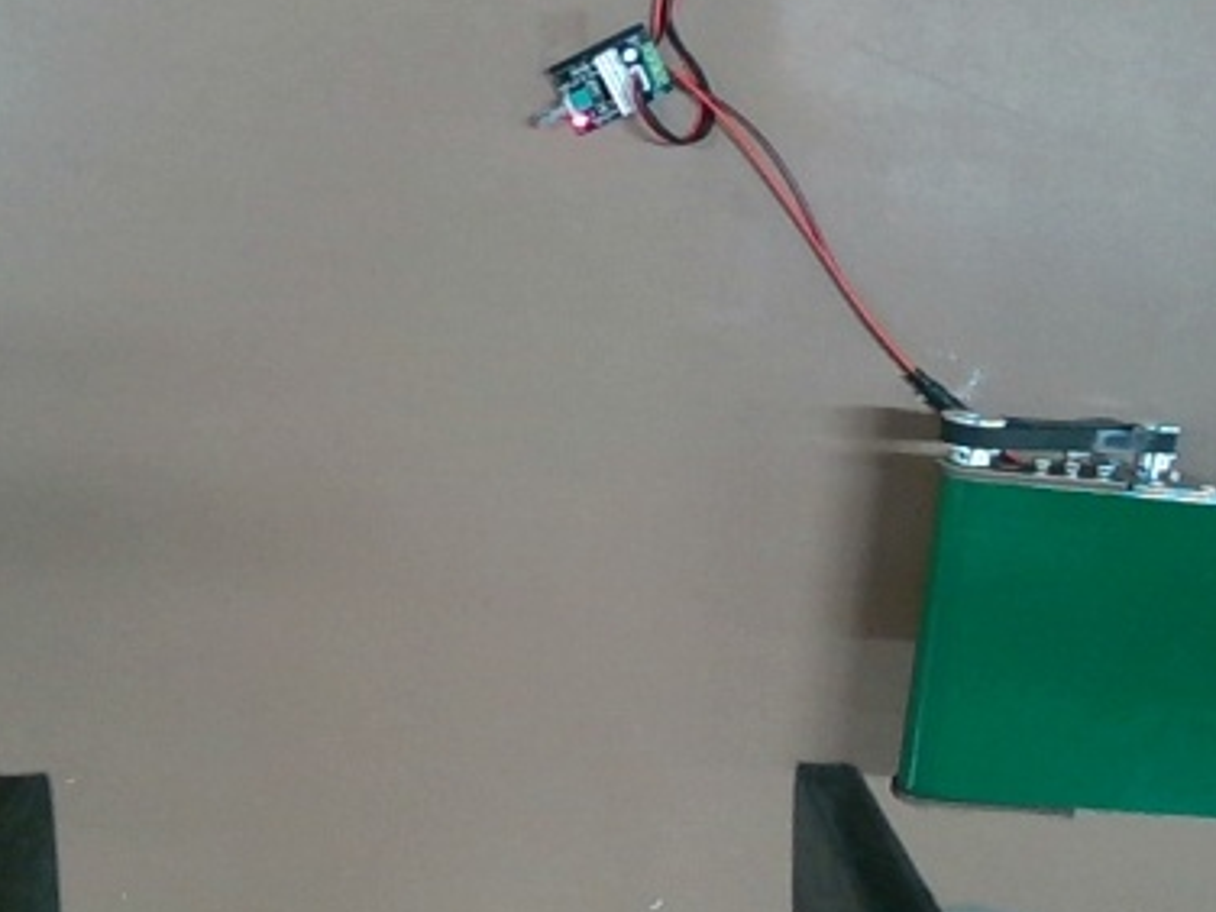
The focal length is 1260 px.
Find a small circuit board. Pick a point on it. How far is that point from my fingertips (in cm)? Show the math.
Where the fingertips would meet: at (433, 798), depth ≈ 16.4 cm
Small circuit board: at (619, 76), depth ≈ 58.4 cm
Ahead = object depth - fingertip depth = 58.4 - 16.4 = 42.0 cm
Right of the fingertips ≈ 6.0 cm
Down from the fingertips ≈ -17.8 cm
Total distance = sqrt(ahead^2 + right^2 + down^2) = sqrt(42.0^2 + 6.0^2 + (-17.8)^2) = 46.0 cm
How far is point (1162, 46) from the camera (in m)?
0.599
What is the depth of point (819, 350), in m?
0.612
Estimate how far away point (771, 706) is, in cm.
63.4
